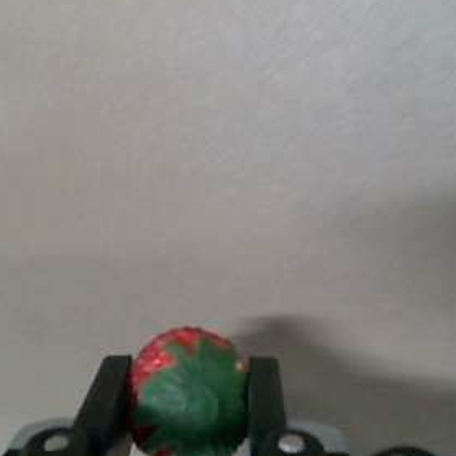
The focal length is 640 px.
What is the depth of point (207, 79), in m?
0.183
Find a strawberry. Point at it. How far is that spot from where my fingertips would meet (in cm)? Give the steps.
Where the fingertips would meet: pixel (193, 396), depth: about 16.4 cm
Strawberry: pixel (189, 374), depth: about 13.6 cm
Forward = object depth - fingertip depth = 13.6 - 16.4 = -2.8 cm
Right of the fingertips: about 0.1 cm
Down from the fingertips: about -1.5 cm
Distance = sqrt(forward^2 + right^2 + down^2) = sqrt((-2.8)^2 + 0.1^2 + (-1.5)^2) = 3.2 cm
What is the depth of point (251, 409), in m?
0.133
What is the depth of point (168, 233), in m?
0.194
